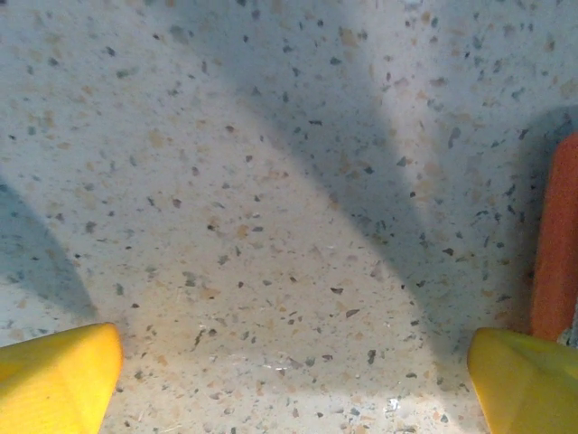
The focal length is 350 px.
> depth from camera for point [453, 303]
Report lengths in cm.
The depth is 9.4 cm.
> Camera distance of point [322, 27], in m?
0.083 m.
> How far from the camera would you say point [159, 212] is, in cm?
I'd estimate 9.1 cm.
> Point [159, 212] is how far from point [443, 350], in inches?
~3.4 in
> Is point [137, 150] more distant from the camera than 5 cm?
Yes.
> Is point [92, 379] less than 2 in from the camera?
No.
